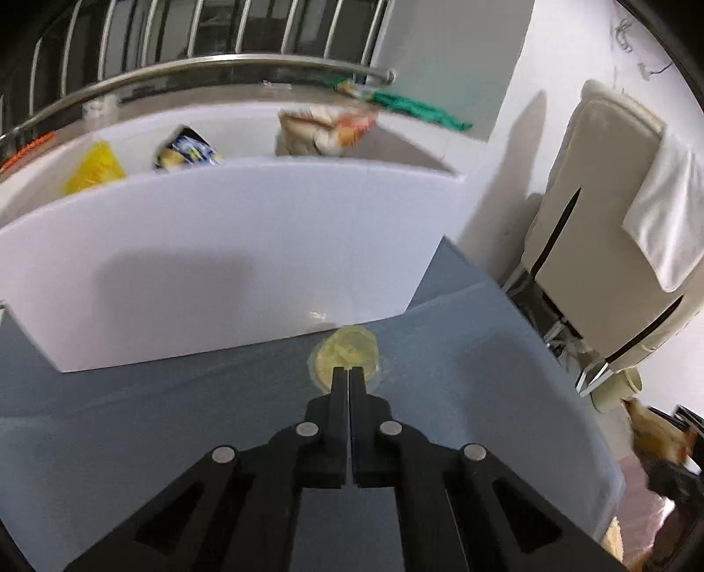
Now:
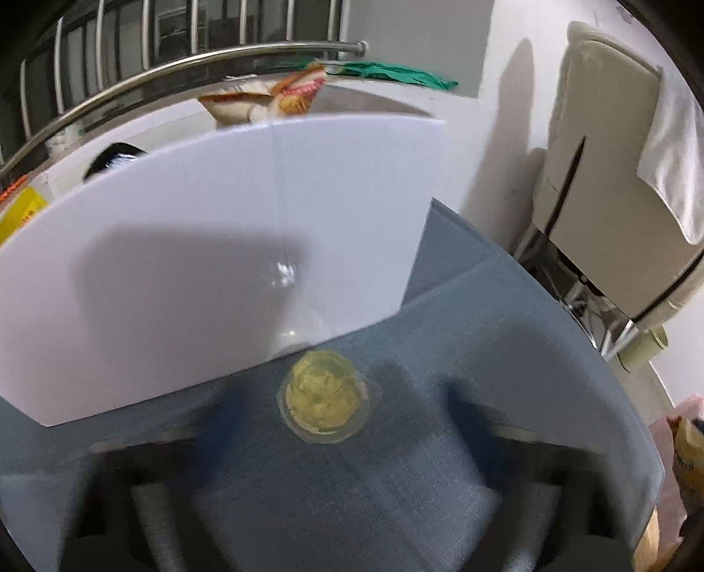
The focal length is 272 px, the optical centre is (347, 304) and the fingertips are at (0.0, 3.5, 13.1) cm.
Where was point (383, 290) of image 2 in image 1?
[400, 293]
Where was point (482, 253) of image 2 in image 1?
[476, 277]
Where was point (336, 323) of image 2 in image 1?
[359, 313]
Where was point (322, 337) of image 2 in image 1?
[347, 322]
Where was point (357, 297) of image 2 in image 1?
[380, 295]
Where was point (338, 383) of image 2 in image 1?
[360, 354]
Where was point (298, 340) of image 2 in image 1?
[327, 321]
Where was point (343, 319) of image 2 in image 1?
[365, 310]
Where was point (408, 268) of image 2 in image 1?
[417, 282]
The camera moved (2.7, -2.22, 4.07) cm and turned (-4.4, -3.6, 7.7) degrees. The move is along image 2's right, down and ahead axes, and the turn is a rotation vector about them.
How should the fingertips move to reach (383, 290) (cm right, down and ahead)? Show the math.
In image 1: (400, 293)
Lens distortion: small
Without the rotation = (400, 293) rotated by (4.4, 3.6, -7.7) degrees = (415, 263)
Shift in x = 415 - 383 = 32 px
Pixels from centre = 415 - 347 = 68 px
Depth = (focal length * move right - pixels from centre * move ahead) / shift = (272 * 2.7 - 68 * 4.07) / 32 = (734.4 - 276.76) / 32 = 457.64 / 32 = 14.3 cm
Right of the camera = (x - centre x) * depth / focal length = (383 - 347) * 14.3 / 272 = 1.9 cm
Down from the camera = (y - centre y) * depth / focal length = (290 - 304) * 14.3 / 272 = -0.7 cm
From the fingertips = (right, down, depth) - fingertips = (1.9, -0.7, 14.3) - (0.0, 3.5, 13.1) = (1.9, -4.2, 1.2) cm
Between the fingers? no
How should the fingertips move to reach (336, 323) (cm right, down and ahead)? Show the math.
In image 1: (359, 313)
Lens distortion: small
Without the rotation = (359, 313) rotated by (4.4, 3.6, -7.7) degrees = (376, 289)
Shift in x = 376 - 336 = 40 px
Pixels from centre = 376 - 347 = 29 px
Depth = (focal length * move right - pixels from centre * move ahead) / shift = (272 * 2.7 - 29 * 4.07) / 40 = (734.4 - 118.03) / 40 = 616.37 / 40 = 15.4 cm
Right of the camera = (x - centre x) * depth / focal length = (336 - 347) * 15.4 / 272 = -0.6 cm
Down from the camera = (y - centre y) * depth / focal length = (323 - 304) * 15.4 / 272 = 1.1 cm
From the fingertips = (right, down, depth) - fingertips = (-0.6, 1.1, 15.4) - (0.0, 3.5, 13.1) = (-0.6, -2.4, 2.3) cm
Between the fingers? no
